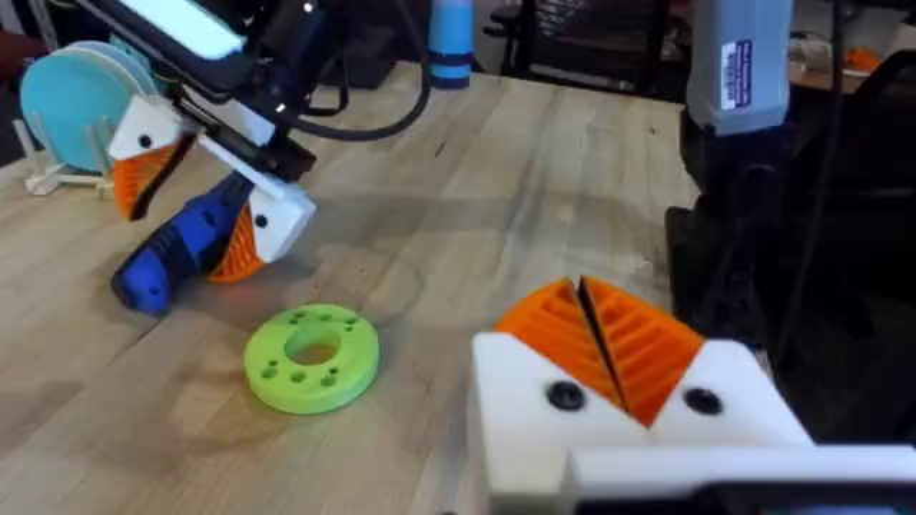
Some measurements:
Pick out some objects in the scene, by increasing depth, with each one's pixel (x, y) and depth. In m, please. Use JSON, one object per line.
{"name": "green round disc", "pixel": [304, 359], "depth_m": 0.366}
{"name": "light blue plate", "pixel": [70, 93], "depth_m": 0.512}
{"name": "light blue plate", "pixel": [129, 63], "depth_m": 0.528}
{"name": "black office chair", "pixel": [613, 45], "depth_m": 1.885}

